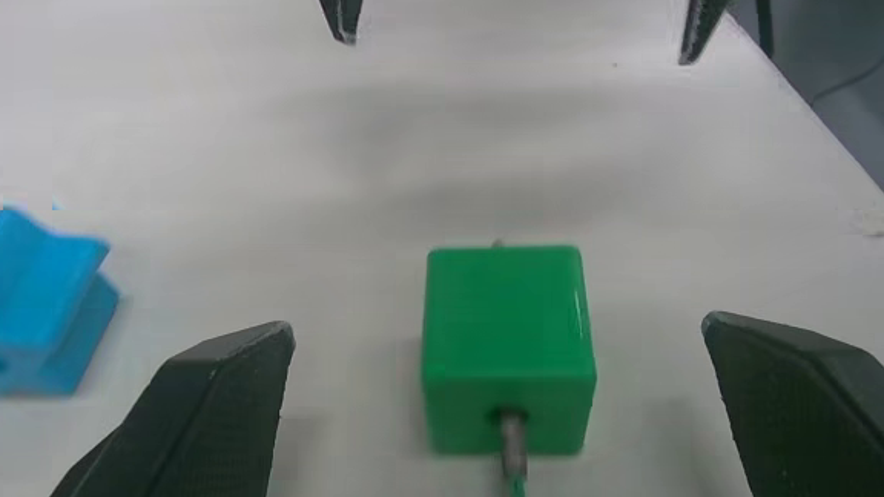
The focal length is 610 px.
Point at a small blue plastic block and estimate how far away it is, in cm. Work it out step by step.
Position in the image: (34, 302)
Endpoints: (36, 224), (36, 391)
Size in the image = 391 - 224 = 167 px
Actual size: about 3.6 cm
Distance from the camera = focal length * actual size / size in the image = 610 * 3.6 / 167 = 13.1 cm
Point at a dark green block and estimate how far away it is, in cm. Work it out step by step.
Position in the image: (508, 333)
Endpoints: (424, 349), (591, 349)
Size in the image = 591 - 424 = 167 px
Actual size: about 2.7 cm
Distance from the camera = focal length * actual size / size in the image = 610 * 2.7 / 167 = 9.9 cm
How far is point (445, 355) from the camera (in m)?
0.098
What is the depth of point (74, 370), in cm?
13.1
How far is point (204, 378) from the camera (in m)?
0.071
